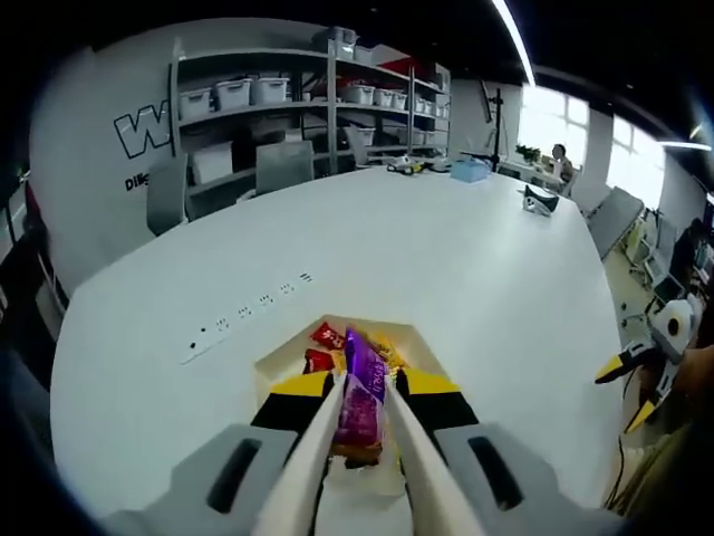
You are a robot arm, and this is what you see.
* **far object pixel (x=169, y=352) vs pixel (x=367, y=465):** pixel (x=169, y=352)
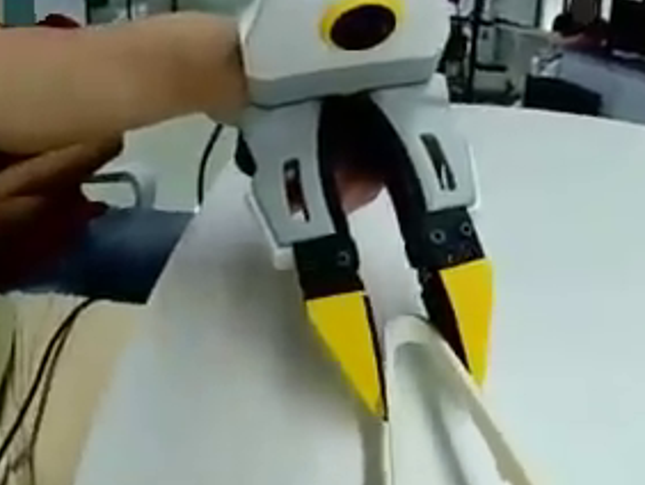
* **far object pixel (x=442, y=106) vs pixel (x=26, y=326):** pixel (x=26, y=326)
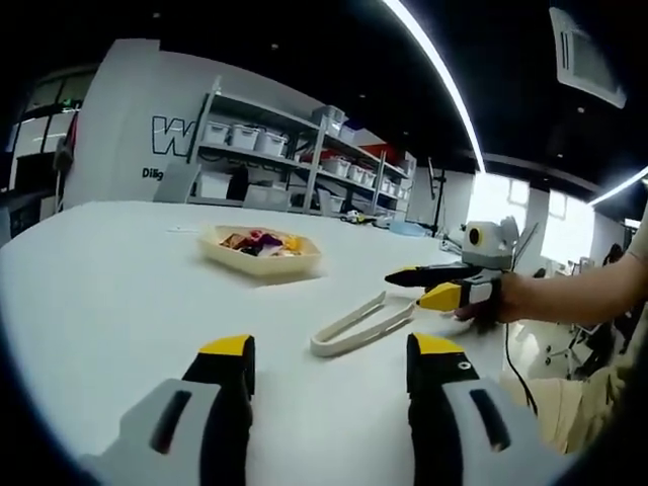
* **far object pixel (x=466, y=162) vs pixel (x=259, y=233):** pixel (x=466, y=162)
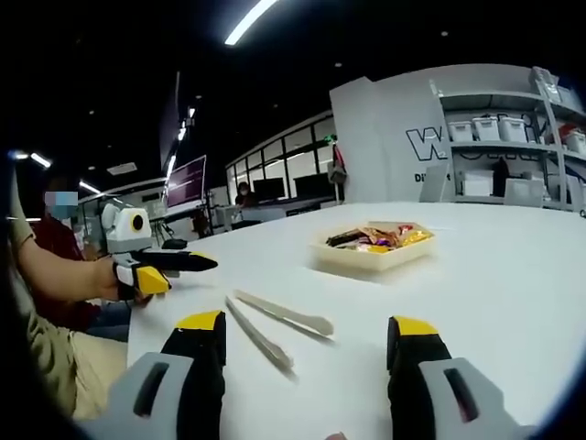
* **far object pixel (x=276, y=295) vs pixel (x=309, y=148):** pixel (x=309, y=148)
